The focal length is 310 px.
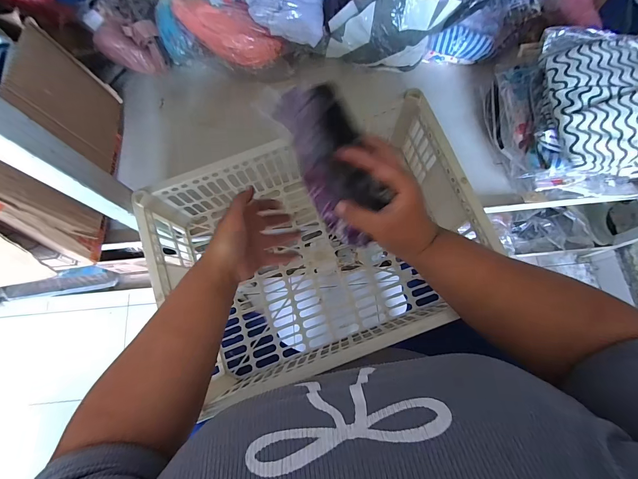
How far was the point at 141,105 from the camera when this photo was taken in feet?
2.23

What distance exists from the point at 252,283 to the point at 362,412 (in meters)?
0.34

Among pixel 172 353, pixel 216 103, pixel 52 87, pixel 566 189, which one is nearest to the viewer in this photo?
pixel 172 353

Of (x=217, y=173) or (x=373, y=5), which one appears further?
(x=373, y=5)

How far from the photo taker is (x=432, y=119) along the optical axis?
1.403 feet

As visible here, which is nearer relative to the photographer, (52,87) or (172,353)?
(172,353)

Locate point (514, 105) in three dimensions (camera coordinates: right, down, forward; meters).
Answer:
(0.348, -0.237, 0.544)

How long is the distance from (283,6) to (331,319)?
560 millimetres

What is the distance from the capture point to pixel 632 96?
451mm

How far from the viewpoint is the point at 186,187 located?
443mm

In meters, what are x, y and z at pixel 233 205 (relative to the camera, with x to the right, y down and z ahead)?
(-0.107, -0.042, 0.382)

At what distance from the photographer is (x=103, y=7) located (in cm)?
60.7

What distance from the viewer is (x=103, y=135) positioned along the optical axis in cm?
52.6

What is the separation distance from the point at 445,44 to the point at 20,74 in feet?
2.38

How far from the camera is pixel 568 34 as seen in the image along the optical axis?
49.3 centimetres

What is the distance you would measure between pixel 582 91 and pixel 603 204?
0.69 metres

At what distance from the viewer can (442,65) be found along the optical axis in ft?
2.20

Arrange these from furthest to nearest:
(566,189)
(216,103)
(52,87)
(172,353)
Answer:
(216,103) > (566,189) > (52,87) > (172,353)

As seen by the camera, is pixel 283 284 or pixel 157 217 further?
pixel 283 284

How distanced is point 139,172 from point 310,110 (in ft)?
1.60

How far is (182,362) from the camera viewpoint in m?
0.33

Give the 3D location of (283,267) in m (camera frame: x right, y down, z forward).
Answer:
(-0.062, 0.048, 0.526)

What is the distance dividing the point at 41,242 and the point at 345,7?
2.058ft
